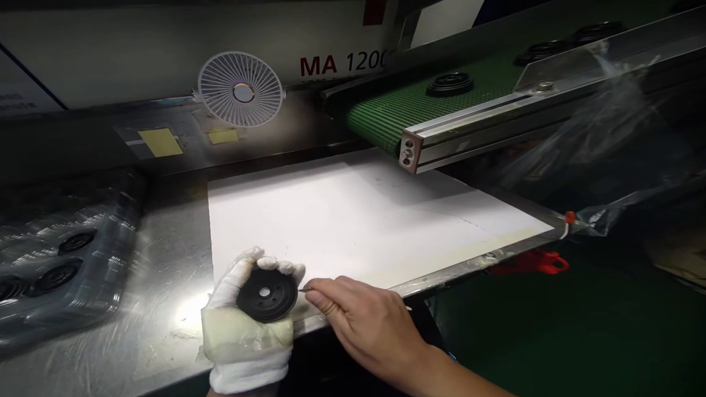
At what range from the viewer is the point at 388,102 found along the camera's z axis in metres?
0.383

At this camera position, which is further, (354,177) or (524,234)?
(354,177)

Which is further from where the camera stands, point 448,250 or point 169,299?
point 448,250

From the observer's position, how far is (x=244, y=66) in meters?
0.301

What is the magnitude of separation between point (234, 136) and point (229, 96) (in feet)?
0.682

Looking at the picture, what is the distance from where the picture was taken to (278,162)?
0.626m

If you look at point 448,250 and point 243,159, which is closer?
point 448,250

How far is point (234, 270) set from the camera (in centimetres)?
16.7

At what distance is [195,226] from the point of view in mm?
333

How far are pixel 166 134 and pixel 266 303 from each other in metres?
0.547

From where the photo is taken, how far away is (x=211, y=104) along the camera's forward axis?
30.6cm

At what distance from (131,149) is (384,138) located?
1.897ft

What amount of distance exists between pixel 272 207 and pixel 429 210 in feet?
1.040

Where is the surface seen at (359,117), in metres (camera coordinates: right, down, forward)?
(0.008, -0.196, 0.385)

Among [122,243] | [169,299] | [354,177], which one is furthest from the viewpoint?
[354,177]

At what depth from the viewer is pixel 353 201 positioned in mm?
441

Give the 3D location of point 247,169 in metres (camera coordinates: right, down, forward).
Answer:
(-0.345, -0.129, 0.600)

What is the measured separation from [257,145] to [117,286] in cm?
51.3

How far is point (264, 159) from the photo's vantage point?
23.93 inches

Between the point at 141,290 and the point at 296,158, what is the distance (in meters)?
0.558

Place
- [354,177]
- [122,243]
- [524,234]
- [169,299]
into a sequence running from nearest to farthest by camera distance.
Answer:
[169,299], [122,243], [524,234], [354,177]

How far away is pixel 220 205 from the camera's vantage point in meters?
0.387

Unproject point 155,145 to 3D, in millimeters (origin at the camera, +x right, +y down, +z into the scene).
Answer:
(-483, -178, 388)
